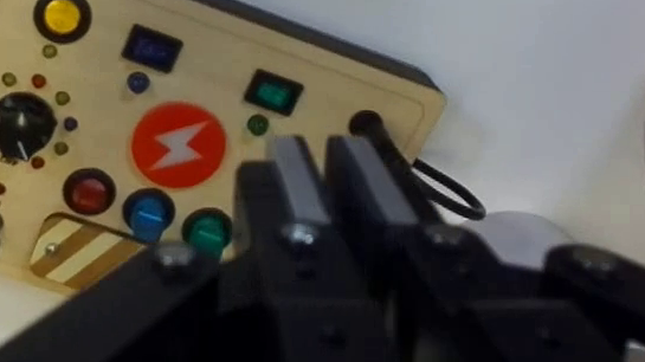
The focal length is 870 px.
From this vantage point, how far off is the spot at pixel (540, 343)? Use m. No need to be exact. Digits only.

0.11

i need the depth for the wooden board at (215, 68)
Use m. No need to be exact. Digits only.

0.35

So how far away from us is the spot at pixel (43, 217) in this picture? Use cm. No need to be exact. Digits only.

36

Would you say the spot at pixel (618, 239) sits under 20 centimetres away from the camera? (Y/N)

N

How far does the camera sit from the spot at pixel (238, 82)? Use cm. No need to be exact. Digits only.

35

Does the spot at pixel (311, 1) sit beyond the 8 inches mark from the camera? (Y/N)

Y

